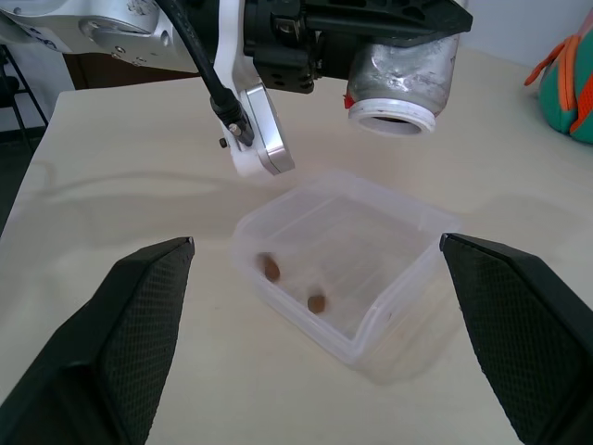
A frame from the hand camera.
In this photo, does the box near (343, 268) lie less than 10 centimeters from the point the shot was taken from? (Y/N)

N

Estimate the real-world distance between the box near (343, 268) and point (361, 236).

~3.7 centimeters

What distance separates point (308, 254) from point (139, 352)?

~20.3 centimeters

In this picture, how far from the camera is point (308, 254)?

~26.5 centimeters

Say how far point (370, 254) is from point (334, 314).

~6.2 centimeters

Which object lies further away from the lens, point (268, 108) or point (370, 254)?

point (370, 254)

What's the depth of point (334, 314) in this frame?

~22.7 centimeters

